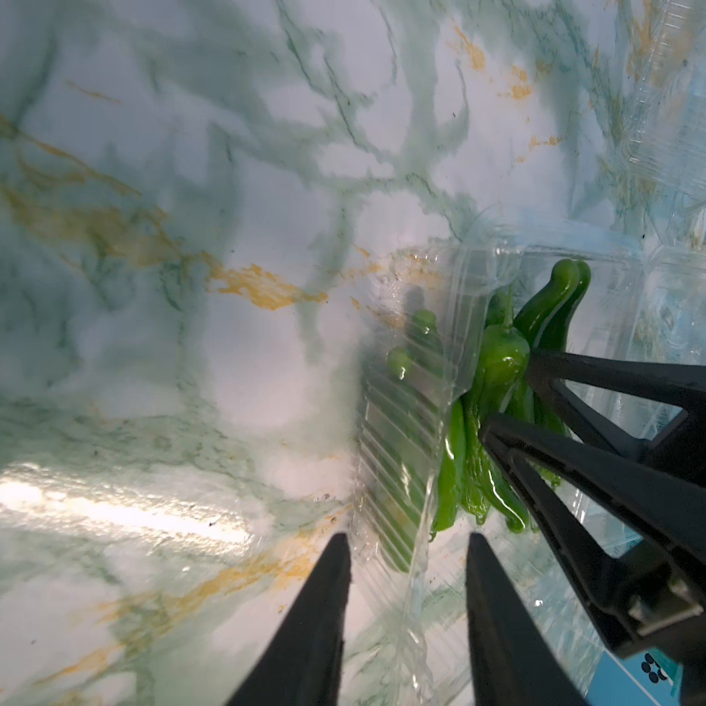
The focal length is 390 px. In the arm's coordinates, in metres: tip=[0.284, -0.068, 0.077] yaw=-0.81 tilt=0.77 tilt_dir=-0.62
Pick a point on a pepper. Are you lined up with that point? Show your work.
Pepper: pixel (449, 481)
Spot straight below the gripper: (272, 436)
Offset right in the picture ≈ 0.063 m
Offset up in the picture ≈ -0.035 m
Picture right, in the arm's axes = (cos(yaw), sin(yaw)) = (cos(-0.81), sin(-0.81)) = (0.689, -0.724)
Picture up, in the arm's axes = (-sin(yaw), cos(yaw)) = (0.724, 0.689)
Move = offset right * picture right + offset up * picture up = 0.063 * (0.689, -0.724) + (-0.035) * (0.724, 0.689) = (0.018, -0.070) m
Target = tip + move = (0.284, -0.068) + (0.018, -0.070) = (0.302, -0.138) m
Distance to move = sqrt(0.018^2 + (-0.070)^2) = 0.072 m
Lined up (within 0.02 m)? 0.072 >= 0.02, so no
